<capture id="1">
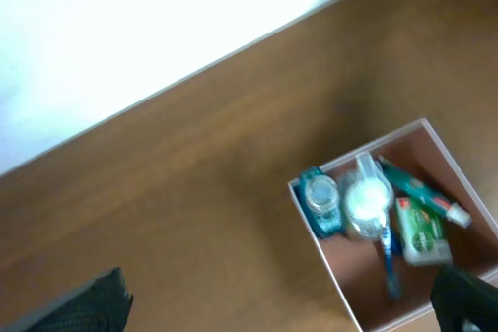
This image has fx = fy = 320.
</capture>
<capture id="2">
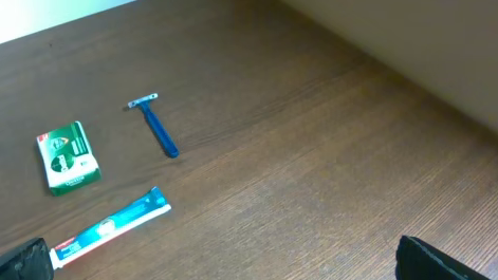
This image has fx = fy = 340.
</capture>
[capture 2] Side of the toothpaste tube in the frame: left.
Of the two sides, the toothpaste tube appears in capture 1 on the right.
